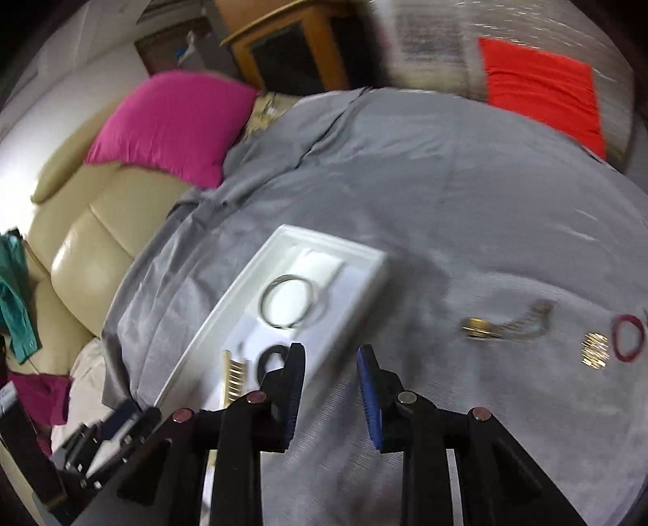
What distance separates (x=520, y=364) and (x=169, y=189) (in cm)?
68.4

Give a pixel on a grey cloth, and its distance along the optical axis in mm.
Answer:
(445, 203), 303 mm

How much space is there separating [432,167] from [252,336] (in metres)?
0.38

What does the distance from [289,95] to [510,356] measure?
1027mm

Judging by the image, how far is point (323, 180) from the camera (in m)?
0.42

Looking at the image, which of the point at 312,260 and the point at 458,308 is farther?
the point at 312,260

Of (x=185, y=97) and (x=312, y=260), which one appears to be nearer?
(x=312, y=260)

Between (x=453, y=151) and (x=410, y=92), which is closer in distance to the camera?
(x=453, y=151)

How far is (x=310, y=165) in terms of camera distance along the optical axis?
47.8 centimetres

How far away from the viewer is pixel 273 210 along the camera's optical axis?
40.2cm

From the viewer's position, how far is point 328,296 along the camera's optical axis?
0.26 m

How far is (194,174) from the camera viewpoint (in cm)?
43.3

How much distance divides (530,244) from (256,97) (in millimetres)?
738

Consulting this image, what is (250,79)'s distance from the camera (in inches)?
27.88

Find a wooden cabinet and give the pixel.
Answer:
(291, 47)

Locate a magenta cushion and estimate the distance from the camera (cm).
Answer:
[169,126], 37.6 cm

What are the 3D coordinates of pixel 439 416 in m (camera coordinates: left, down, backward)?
(-0.034, 0.040, -0.063)

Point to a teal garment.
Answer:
(15,284)

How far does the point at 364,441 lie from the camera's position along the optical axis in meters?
0.17

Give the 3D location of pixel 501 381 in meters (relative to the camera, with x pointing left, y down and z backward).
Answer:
(-0.149, 0.083, -0.165)

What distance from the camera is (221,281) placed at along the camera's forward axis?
0.34 m
